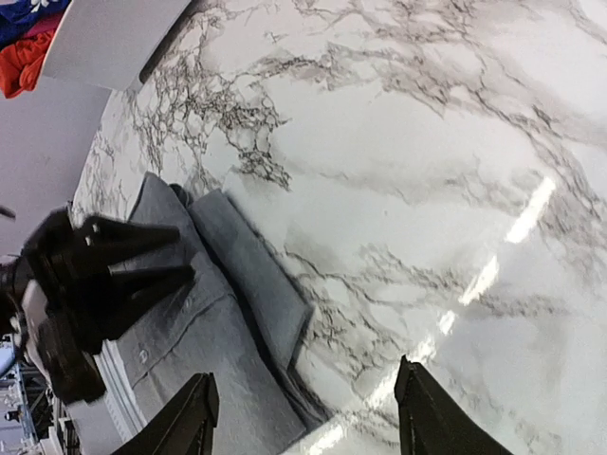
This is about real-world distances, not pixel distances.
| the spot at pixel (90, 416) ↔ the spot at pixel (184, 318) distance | 56.5 cm. |
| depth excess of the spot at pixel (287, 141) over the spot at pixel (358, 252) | 4.5 cm. |
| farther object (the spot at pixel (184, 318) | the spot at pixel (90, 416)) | The spot at pixel (90, 416). |
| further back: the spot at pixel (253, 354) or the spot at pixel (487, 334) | The spot at pixel (253, 354). |
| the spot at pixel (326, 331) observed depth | 21.1 cm. |
